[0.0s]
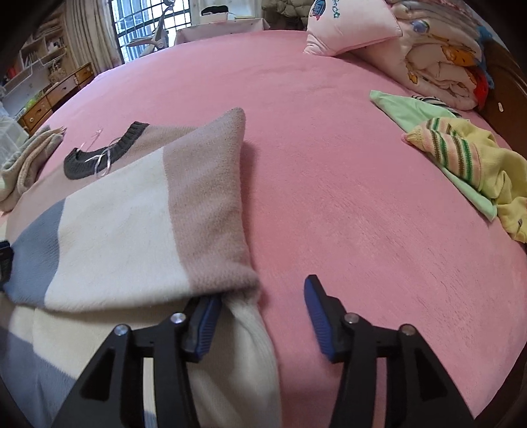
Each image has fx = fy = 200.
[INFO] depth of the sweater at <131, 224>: 5 in.
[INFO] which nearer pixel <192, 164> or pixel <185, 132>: Pixel <192, 164>.
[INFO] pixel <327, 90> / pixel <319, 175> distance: 9 in.
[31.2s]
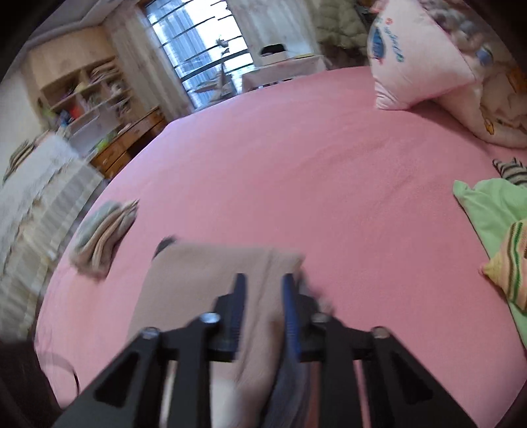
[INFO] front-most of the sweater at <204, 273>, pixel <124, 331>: The sweater at <204, 273>.
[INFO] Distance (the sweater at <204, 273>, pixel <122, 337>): 8 in.
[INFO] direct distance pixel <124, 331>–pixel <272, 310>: 10 in.
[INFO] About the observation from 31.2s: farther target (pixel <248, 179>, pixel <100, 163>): Pixel <100, 163>.
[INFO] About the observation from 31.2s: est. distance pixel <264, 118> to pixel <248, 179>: 14 in.
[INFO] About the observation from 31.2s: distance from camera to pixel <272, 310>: 6 in.
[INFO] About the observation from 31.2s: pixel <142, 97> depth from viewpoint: 68 in.
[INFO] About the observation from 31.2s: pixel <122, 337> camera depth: 9 in.
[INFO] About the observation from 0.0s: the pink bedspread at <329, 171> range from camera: 7 in.
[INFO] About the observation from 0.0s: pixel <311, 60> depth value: 16 in.
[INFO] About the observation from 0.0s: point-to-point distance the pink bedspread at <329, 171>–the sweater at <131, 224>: 7 in.
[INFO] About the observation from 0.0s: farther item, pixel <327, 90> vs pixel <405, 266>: Pixel <327, 90>.
